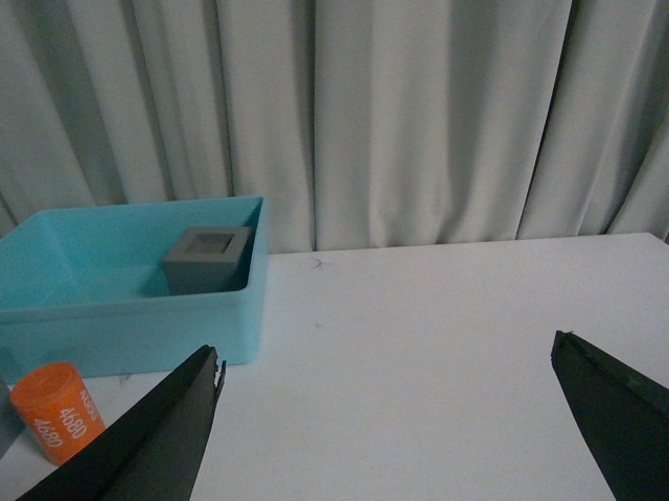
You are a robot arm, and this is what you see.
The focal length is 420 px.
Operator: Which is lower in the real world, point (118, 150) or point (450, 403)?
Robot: point (450, 403)
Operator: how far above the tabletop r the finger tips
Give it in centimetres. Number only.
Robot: 26.9
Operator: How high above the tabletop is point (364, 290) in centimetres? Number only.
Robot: 0.0
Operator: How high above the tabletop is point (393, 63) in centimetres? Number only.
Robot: 27.6
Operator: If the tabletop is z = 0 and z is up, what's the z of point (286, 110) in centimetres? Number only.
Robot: 22.3
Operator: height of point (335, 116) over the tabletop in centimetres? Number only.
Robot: 21.7
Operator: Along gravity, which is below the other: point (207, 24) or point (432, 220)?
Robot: point (432, 220)
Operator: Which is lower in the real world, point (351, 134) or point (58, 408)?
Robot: point (58, 408)
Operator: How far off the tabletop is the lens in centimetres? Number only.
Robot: 34.1
